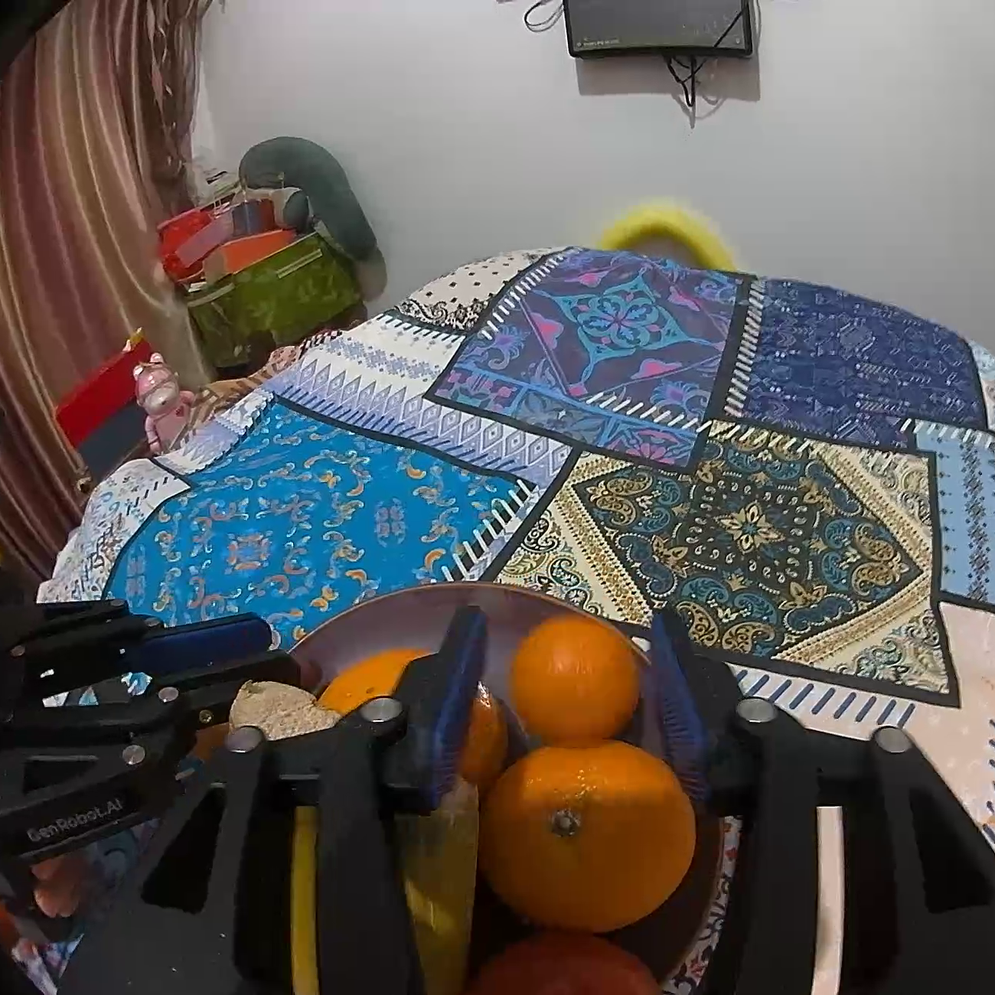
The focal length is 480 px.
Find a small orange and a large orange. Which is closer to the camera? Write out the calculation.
Small orange: pixel (573, 666), depth: about 13.7 cm
Large orange: pixel (585, 820), depth: about 10.3 cm
Depths: 10.3 < 13.7
Closer: large orange
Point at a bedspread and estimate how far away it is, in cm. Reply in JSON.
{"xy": [310, 527], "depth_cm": 25.6}
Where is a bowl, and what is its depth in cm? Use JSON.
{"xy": [424, 595], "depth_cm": 20.0}
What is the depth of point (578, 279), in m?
0.406
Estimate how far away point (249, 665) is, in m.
0.118
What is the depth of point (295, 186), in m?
1.009
